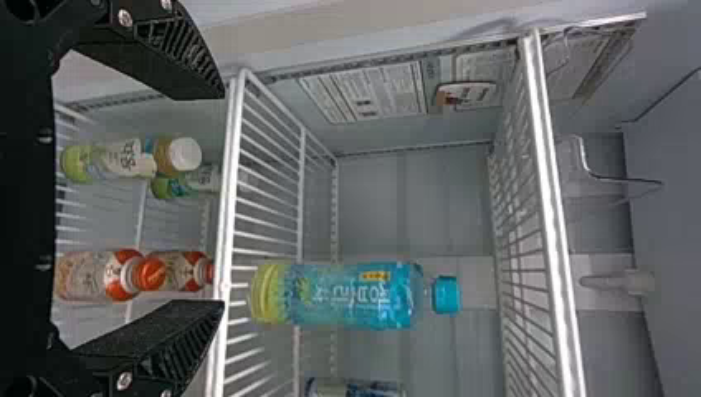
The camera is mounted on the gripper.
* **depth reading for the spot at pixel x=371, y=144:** 62 cm.
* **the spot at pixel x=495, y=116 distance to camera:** 51 cm.
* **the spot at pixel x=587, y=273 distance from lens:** 54 cm.
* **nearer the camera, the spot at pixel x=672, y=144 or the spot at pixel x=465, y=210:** The spot at pixel x=672, y=144.
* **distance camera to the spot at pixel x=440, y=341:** 59 cm.
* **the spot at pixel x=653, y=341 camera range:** 49 cm.
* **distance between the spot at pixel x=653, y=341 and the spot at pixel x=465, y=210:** 31 cm.
